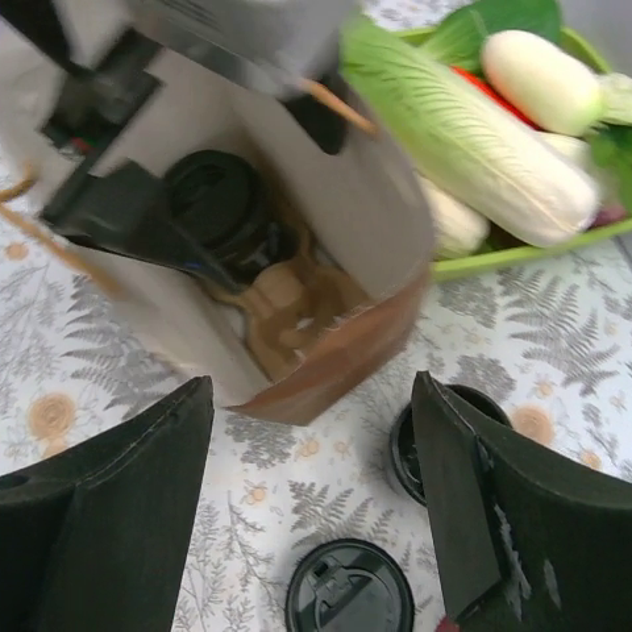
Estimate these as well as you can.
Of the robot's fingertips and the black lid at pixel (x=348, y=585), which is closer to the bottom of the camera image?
The black lid at pixel (x=348, y=585) is nearer the bottom of the camera image than the robot's fingertips.
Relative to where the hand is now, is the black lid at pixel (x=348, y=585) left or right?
Looks like right.
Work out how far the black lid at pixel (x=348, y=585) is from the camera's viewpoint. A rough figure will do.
It's roughly 380 mm from the lens.
